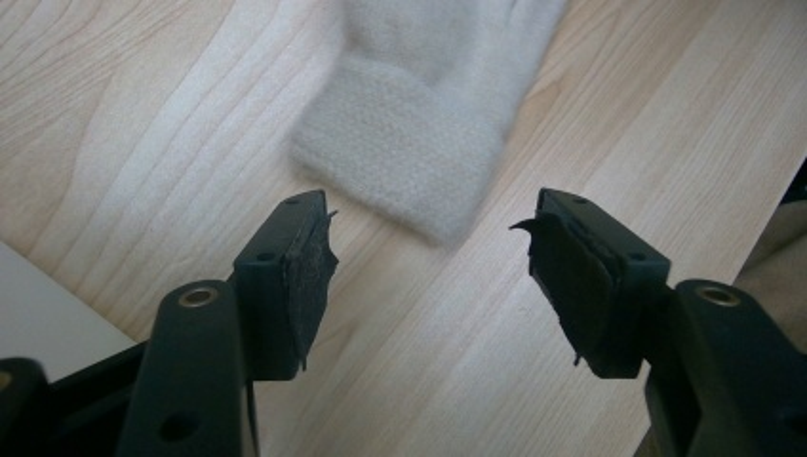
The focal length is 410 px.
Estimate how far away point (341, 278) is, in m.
0.163
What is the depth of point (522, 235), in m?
0.178
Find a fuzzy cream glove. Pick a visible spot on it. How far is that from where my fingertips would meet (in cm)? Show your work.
Where the fingertips would meet: at (421, 210), depth ≈ 10.8 cm
Fuzzy cream glove: at (402, 130), depth ≈ 15.6 cm
Ahead = object depth - fingertip depth = 15.6 - 10.8 = 4.8 cm
Right of the fingertips ≈ -0.5 cm
Down from the fingertips ≈ -3.2 cm
Straight-line distance = sqrt(ahead^2 + right^2 + down^2) = sqrt(4.8^2 + (-0.5)^2 + (-3.2)^2) = 5.8 cm
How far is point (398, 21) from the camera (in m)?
0.183
